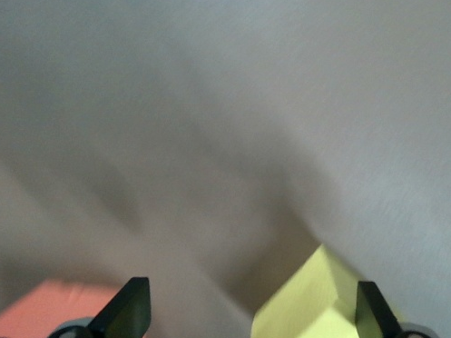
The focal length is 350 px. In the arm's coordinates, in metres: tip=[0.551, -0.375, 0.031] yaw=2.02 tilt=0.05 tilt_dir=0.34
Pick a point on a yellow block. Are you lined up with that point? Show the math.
Yellow block: at (315, 329)
Going straight down, the gripper lands at: (258, 265)
Error right in the image ≈ 0.026 m
Error up in the image ≈ -0.001 m
Image right, in the arm's axes = (cos(yaw), sin(yaw)) = (cos(2.02), sin(2.02)) = (-0.434, 0.901)
Image up, in the arm's axes = (-sin(yaw), cos(yaw)) = (-0.901, -0.434)
Move = error right * image right + error up * image up = 0.026 * (-0.434, 0.901) + (-0.001) * (-0.901, -0.434) = (-0.010, 0.024) m
Goal = tip + move = (0.551, -0.375) + (-0.010, 0.024) = (0.541, -0.351) m
Distance to move = sqrt((-0.010)^2 + 0.024^2) = 0.026 m
Lined up (within 0.02 m)? 0.026 >= 0.02, so no
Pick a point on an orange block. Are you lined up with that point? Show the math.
Orange block: at (47, 316)
Going straight down, the gripper lands at: (258, 265)
Error right in the image ≈ -0.111 m
Error up in the image ≈ -0.019 m
Image right, in the arm's axes = (cos(yaw), sin(yaw)) = (cos(2.02), sin(2.02)) = (-0.434, 0.901)
Image up, in the arm's axes = (-sin(yaw), cos(yaw)) = (-0.901, -0.434)
Move = error right * image right + error up * image up = -0.111 * (-0.434, 0.901) + (-0.019) * (-0.901, -0.434) = (0.065, -0.092) m
Goal = tip + move = (0.551, -0.375) + (0.065, -0.092) = (0.616, -0.467) m
Distance to move = sqrt(0.065^2 + (-0.092)^2) = 0.113 m
Lined up (within 0.02 m)? 0.113 >= 0.02, so no
